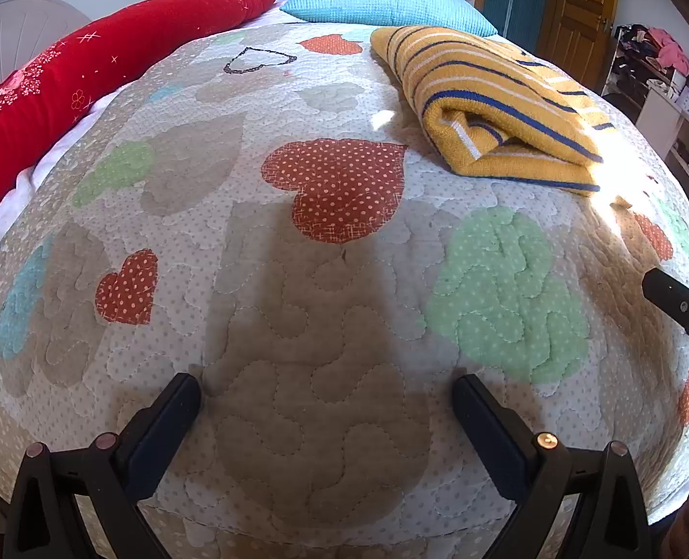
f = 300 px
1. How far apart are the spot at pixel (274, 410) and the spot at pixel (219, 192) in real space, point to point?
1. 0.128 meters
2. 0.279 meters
1
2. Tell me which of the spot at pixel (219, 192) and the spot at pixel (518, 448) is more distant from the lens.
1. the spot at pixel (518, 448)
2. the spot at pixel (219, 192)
2
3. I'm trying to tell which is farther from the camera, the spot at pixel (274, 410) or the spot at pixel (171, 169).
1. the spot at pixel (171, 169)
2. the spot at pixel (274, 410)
1
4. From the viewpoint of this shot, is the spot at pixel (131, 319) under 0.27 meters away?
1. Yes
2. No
1
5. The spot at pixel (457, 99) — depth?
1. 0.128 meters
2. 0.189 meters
1
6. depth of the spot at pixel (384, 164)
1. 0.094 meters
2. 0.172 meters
2
